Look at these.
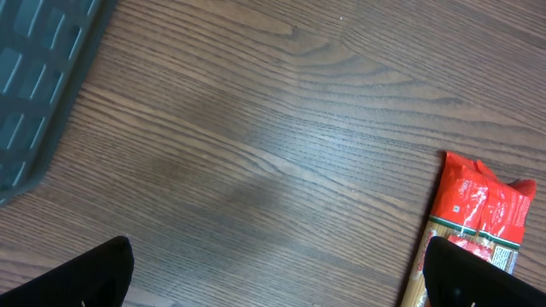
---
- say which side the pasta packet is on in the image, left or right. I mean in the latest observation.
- Right.
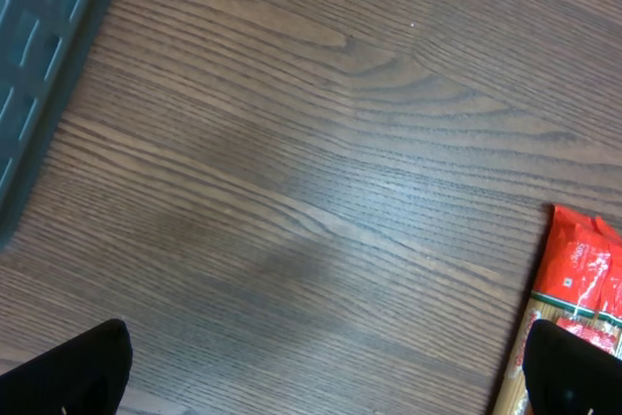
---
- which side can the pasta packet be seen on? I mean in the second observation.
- Right.
